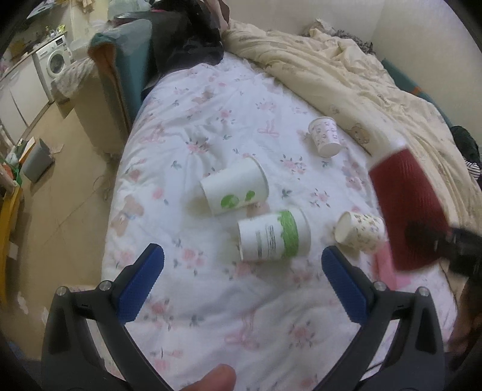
If a person looks straight into the lens, is the small patterned cup at x=360, y=231 on their right side relative to the green-banded cup at x=272, y=235?
No.
To get the pink box at x=389, y=270 out of the picture by the shortest sideways route, do I slide it right or left?
Right.
Which side of the small patterned cup at x=360, y=231 is the leaf-print cup at x=233, y=190 not on, right or left?
Right.
If you counted objects on each side of the photo's vertical midline, which side's count, left or right, would leave out the pink box at x=389, y=270?
Left.
